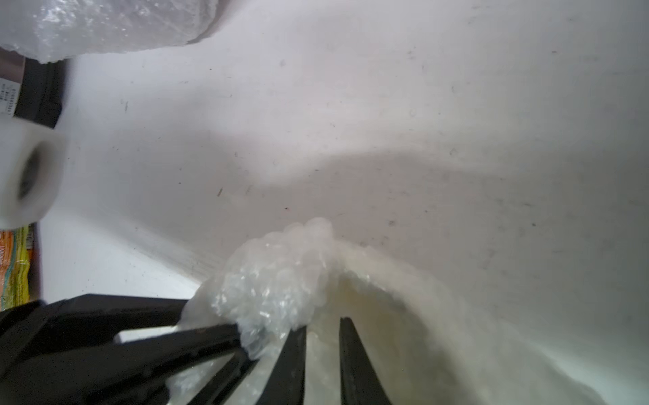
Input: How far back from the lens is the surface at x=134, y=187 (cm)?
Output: 22.5 cm, roughly.
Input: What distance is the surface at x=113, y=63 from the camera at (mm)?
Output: Estimated at 247 mm.
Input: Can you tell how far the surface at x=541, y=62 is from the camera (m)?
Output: The camera is 0.113 m from the surface at x=541, y=62.
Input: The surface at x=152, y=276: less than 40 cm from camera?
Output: Yes.
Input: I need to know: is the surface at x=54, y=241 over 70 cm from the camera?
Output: No.
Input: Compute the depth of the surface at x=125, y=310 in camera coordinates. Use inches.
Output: The camera is 4.0 in from the surface at x=125, y=310.
